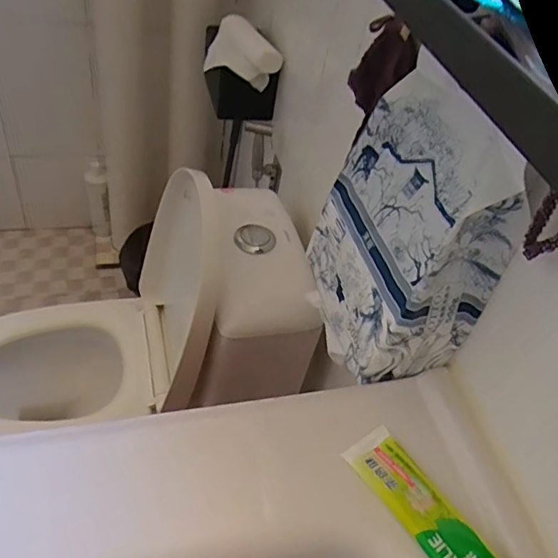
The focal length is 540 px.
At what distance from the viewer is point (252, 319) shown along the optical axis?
0.808 m

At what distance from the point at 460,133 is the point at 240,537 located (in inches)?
16.37

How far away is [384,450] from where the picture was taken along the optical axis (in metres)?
0.521

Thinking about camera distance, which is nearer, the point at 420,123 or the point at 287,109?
the point at 420,123

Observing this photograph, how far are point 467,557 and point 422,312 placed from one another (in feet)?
0.698

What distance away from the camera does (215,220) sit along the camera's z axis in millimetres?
851

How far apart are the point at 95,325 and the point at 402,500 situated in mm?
798

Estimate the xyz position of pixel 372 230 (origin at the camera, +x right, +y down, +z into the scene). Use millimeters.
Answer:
(98, -50, 561)

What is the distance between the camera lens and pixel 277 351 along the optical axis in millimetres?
843

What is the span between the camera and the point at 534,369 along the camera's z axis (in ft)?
1.716

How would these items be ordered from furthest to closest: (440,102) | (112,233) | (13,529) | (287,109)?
(112,233)
(287,109)
(440,102)
(13,529)

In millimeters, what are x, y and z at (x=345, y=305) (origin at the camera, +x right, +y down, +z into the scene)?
(74, 29, 595)

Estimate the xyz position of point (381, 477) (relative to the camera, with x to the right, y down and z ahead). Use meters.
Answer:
(0.095, 0.184, 0.499)

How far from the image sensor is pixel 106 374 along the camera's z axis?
1093mm

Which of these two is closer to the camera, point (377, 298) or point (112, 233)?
point (377, 298)

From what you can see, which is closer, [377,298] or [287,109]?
[377,298]

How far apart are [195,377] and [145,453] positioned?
32.8 cm

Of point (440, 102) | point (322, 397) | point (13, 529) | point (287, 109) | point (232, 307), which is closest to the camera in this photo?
point (13, 529)

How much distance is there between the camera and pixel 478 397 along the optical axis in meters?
0.550

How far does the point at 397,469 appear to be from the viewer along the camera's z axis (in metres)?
0.503

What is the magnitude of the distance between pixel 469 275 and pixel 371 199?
13.0cm

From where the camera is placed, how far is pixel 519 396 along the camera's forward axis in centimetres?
53.1

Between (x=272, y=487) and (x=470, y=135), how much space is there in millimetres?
371
